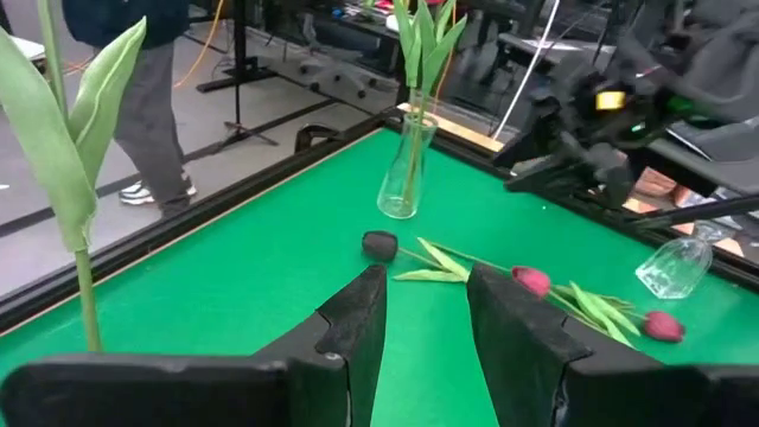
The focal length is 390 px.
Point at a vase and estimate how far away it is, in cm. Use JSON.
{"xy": [399, 197], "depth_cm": 54.5}
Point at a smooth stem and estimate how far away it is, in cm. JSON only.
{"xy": [83, 256], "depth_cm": 17.0}
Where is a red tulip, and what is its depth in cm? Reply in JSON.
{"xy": [534, 279], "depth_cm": 47.0}
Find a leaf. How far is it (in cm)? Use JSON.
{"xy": [93, 118], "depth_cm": 17.0}
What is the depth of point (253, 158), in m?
2.118
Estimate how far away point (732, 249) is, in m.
0.672
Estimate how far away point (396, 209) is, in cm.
55.2
